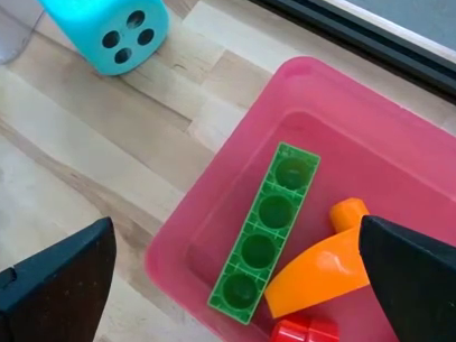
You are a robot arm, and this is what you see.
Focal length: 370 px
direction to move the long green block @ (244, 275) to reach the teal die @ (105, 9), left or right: left
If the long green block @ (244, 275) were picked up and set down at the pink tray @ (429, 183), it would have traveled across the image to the right.
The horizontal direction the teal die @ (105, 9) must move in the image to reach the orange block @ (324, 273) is right.
